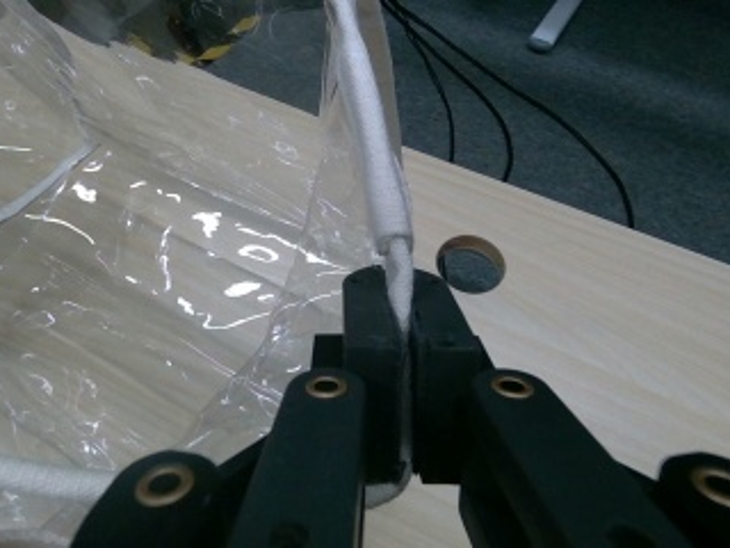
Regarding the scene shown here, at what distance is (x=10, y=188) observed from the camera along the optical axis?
0.39 m

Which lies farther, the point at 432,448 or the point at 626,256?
the point at 626,256

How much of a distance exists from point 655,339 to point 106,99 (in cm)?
49.0

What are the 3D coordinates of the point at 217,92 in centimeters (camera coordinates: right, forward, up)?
(-13.7, 45.6, 16.9)

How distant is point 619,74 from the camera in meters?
1.47

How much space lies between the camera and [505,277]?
35.8cm

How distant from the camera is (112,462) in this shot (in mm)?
286

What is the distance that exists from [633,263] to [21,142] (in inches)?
20.04

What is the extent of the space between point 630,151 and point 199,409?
1.34 m

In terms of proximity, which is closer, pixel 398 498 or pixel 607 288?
pixel 398 498

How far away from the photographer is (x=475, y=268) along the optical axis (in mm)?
369

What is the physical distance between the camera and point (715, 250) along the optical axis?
3.785ft

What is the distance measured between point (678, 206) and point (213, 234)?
122.0cm

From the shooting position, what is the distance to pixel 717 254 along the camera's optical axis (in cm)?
114.6

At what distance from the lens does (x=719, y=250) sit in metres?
1.15

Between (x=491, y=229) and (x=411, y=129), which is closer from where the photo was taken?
(x=491, y=229)

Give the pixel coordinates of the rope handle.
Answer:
[368, 138]

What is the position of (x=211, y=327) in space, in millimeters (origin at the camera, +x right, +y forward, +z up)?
(-104, 332, -36)
